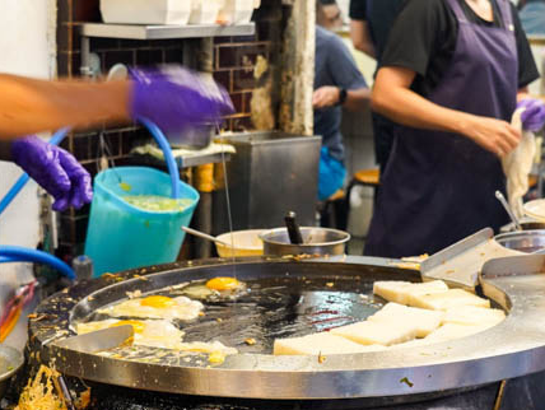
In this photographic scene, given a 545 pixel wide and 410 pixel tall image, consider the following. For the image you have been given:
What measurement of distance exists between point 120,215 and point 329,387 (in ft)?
7.15

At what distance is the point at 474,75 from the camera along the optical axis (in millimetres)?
3711

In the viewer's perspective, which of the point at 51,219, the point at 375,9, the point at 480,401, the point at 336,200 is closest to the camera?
the point at 480,401

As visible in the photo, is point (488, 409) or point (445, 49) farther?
point (445, 49)

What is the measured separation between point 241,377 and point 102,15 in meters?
2.87

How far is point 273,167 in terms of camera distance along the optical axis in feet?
15.0

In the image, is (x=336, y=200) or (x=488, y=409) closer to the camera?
(x=488, y=409)

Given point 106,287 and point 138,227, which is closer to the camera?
point 106,287

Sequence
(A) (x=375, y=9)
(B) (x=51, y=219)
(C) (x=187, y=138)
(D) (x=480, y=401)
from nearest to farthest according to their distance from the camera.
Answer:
(D) (x=480, y=401), (C) (x=187, y=138), (B) (x=51, y=219), (A) (x=375, y=9)

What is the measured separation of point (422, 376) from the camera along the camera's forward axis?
5.11 ft

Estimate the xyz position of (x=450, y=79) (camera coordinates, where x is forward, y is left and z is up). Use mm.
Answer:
(3711, -568, 401)

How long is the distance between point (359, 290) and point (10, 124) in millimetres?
786

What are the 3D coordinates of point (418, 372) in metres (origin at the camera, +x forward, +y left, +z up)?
(1.55, -0.20, -0.23)

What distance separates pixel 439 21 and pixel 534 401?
6.78 ft

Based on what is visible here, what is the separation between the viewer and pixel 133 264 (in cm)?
369

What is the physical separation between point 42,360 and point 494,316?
777 mm

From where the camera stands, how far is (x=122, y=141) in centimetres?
439

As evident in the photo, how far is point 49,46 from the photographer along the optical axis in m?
4.14

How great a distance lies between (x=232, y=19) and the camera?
4.36m

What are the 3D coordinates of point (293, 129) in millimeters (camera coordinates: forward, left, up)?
(5064, -92, 330)

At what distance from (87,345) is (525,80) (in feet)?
9.02

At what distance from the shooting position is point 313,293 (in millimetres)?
2322

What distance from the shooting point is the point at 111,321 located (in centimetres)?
201
